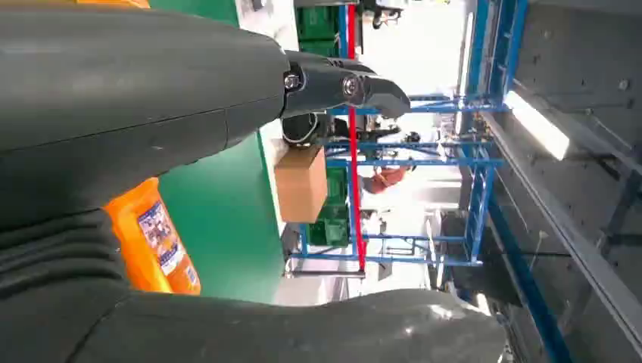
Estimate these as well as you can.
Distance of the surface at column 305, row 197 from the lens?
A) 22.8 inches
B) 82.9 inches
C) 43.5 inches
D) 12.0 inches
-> C)
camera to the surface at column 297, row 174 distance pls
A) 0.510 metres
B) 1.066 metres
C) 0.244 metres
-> B)
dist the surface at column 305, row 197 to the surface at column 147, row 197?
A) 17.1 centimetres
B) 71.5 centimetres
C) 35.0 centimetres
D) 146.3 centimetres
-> B)
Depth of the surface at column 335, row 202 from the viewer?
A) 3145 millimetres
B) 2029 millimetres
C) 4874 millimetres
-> A)
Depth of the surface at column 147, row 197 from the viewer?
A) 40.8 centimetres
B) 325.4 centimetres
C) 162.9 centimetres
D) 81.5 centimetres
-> A)
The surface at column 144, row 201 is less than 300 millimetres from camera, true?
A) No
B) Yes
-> A)
